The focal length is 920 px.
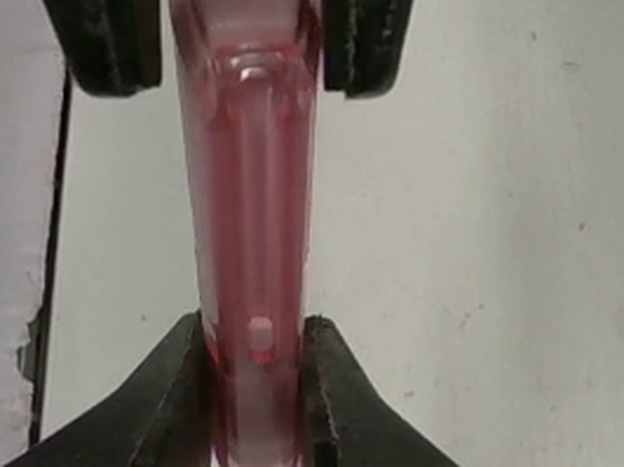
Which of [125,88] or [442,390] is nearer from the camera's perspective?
[125,88]

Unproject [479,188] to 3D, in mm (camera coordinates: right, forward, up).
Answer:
(63, 350, 17)

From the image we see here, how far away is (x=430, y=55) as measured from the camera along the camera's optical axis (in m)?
0.371

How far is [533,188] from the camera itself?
347 millimetres

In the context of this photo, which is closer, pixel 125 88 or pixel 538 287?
pixel 125 88

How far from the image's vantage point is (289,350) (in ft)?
0.376

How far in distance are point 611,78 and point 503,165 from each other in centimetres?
5.6

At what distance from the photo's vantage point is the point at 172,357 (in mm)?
122

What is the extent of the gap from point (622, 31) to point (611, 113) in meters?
0.037

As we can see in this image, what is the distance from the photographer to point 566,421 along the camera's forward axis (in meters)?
0.318

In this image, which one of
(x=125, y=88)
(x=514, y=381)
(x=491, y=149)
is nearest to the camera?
(x=125, y=88)

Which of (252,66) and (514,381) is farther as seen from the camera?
(514,381)

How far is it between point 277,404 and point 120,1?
6.5 cm

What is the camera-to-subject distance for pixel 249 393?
11.9 cm

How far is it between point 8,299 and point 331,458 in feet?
0.946

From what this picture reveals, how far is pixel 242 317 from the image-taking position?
0.108m

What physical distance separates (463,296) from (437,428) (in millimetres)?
49

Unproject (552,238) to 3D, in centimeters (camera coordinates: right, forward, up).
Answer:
(8.9, 34.0, -0.2)

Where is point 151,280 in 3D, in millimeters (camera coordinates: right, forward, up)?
(-61, 349, -18)

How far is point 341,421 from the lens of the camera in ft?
0.326

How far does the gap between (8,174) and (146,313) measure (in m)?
0.085

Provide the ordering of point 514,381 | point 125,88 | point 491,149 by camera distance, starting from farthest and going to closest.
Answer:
point 491,149 > point 514,381 > point 125,88

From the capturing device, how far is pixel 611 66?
36.1 centimetres
